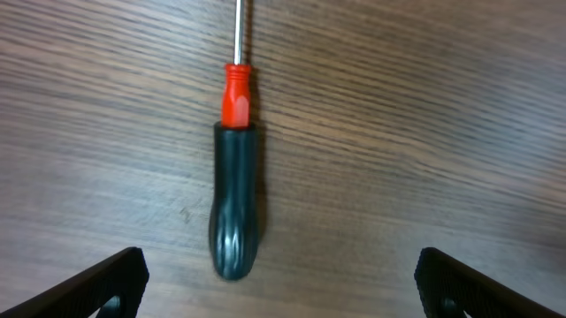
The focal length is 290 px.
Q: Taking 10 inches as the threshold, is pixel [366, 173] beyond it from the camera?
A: No
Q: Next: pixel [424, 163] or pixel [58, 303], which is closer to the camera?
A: Pixel [58, 303]
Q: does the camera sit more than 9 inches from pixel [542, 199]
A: No
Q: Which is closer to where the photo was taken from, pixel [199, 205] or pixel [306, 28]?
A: Pixel [306, 28]
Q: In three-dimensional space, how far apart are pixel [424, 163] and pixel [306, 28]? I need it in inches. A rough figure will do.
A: About 3 inches
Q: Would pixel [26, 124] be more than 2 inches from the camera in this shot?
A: Yes
